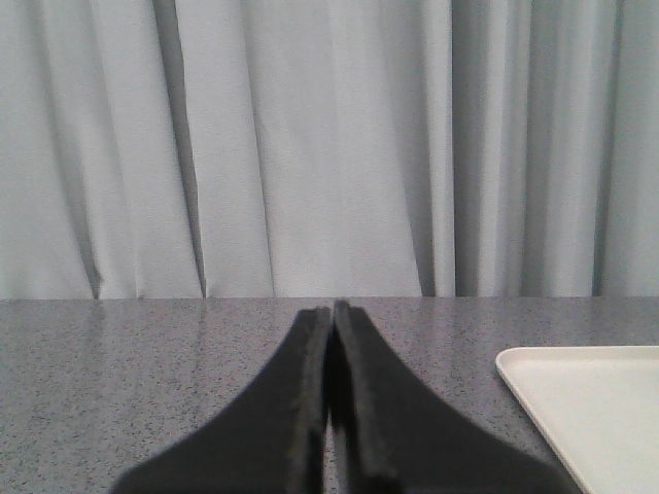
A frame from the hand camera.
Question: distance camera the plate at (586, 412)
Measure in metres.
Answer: around 0.357 m

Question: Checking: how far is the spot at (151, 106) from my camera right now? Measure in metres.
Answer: around 0.612 m

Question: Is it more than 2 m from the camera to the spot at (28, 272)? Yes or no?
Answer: no

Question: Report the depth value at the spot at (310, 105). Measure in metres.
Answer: around 0.627 m

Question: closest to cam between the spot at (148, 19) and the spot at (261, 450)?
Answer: the spot at (261, 450)

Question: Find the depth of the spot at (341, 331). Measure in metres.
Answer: around 0.108 m

